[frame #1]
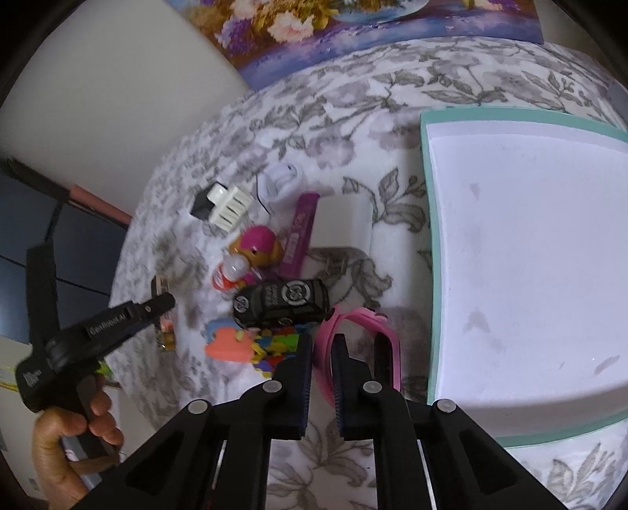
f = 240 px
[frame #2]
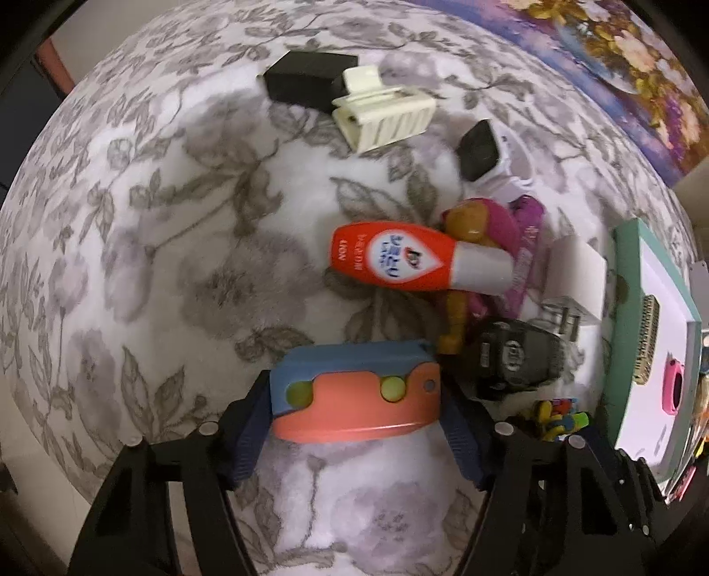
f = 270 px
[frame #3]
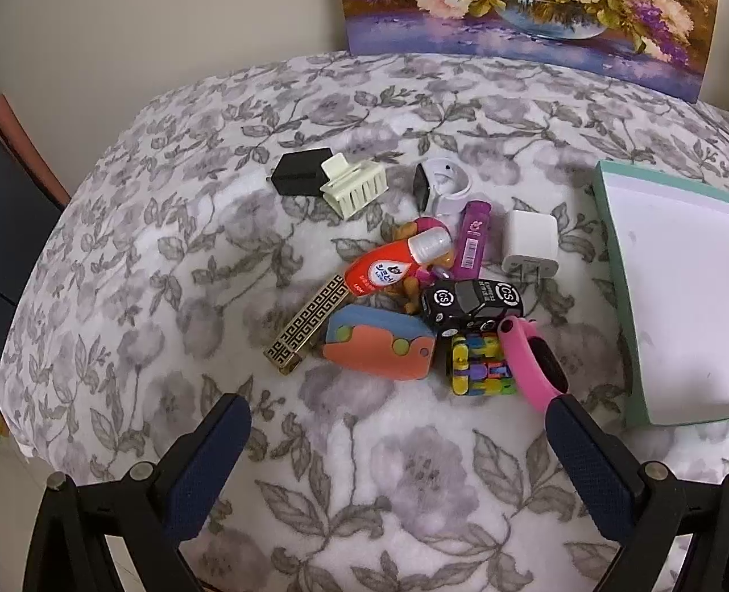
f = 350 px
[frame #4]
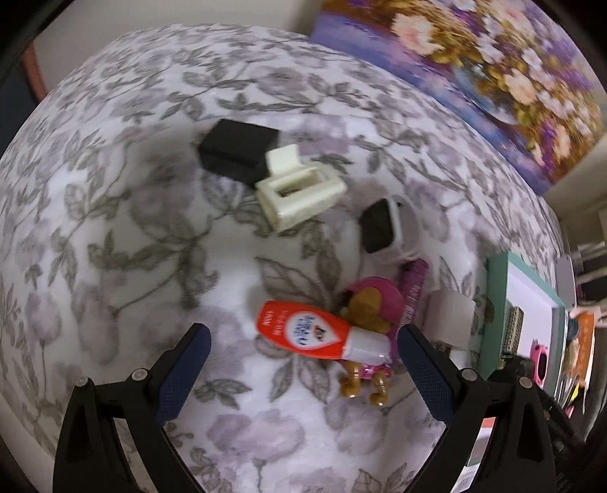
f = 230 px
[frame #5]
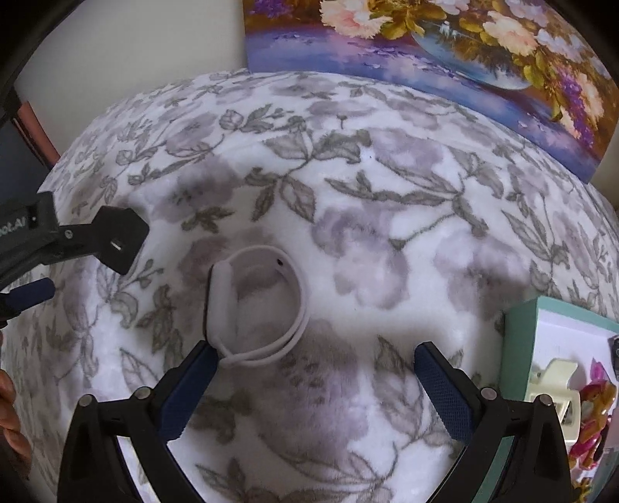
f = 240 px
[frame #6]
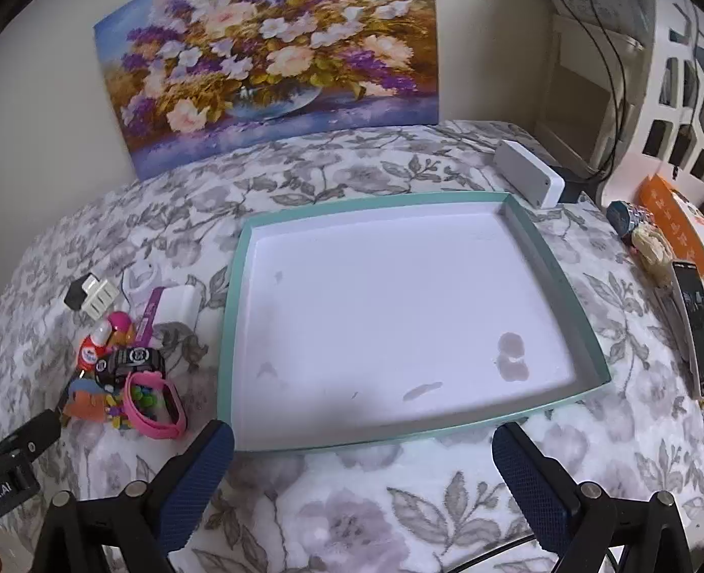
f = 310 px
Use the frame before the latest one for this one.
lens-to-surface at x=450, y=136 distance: 17.6 cm
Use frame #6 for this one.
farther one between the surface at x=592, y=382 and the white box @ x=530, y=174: The white box @ x=530, y=174
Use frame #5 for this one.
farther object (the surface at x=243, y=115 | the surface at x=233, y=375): The surface at x=243, y=115
